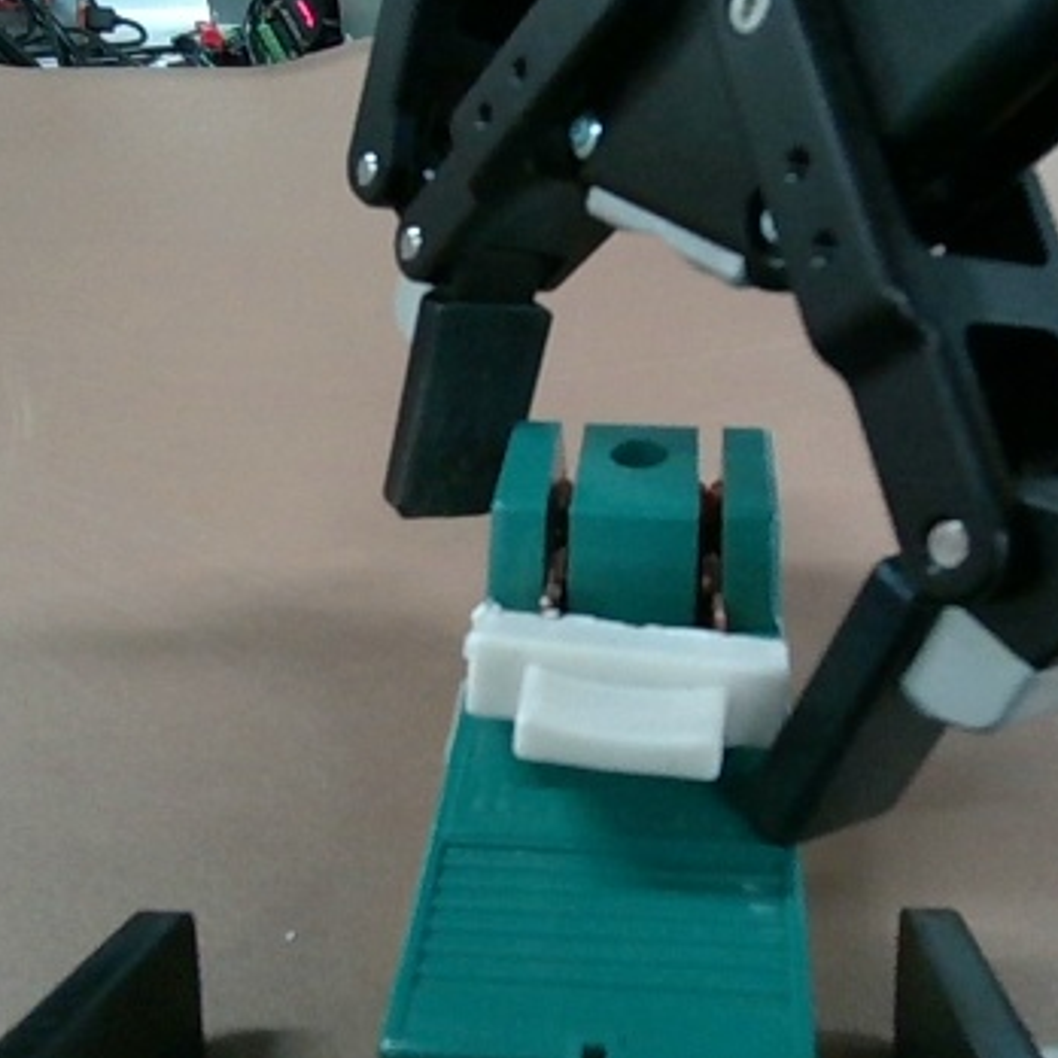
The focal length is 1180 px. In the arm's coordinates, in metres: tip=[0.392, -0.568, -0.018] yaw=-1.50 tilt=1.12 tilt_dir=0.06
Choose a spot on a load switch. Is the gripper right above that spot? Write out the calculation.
Load switch: pixel (609, 931)
Where the gripper would land: (549, 978)
Offset right in the image ≈ 0.008 m
Offset up in the image ≈ -0.023 m, ignoring height (the point only appears above the landing spot because of the viewpoint)
Image right, in the arm's axes = (cos(yaw), sin(yaw)) = (cos(-1.50), sin(-1.50)) = (0.071, -0.997)
Image up, in the arm's axes = (-sin(yaw), cos(yaw)) = (0.997, 0.071)
Move = offset right × image right + offset up × image up = 0.008 × (0.071, -0.997) + (-0.023) × (0.997, 0.071) = (-0.022, -0.010) m
Target = tip + move = (0.392, -0.568) + (-0.022, -0.010) = (0.370, -0.578) m
Length of the move = √((-0.022)² + (-0.010)²) = 0.024 m
Lined up (within 0.02 m)? 0.024 ≥ 0.02, so no
